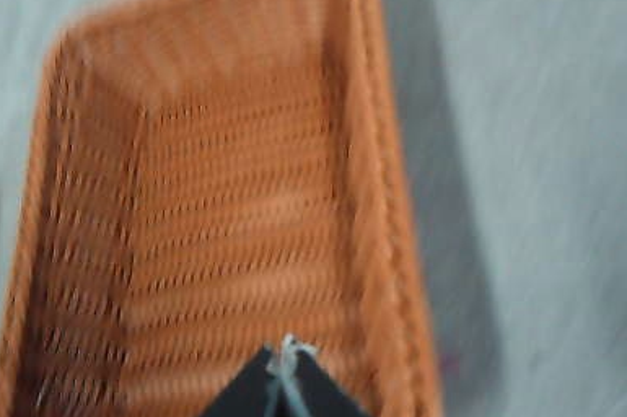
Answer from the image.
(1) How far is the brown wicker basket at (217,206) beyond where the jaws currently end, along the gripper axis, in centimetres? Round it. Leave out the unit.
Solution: 26
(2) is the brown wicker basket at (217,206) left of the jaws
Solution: Yes
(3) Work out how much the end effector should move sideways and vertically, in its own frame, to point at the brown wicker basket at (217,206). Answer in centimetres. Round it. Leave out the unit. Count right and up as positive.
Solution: (-4, -6)
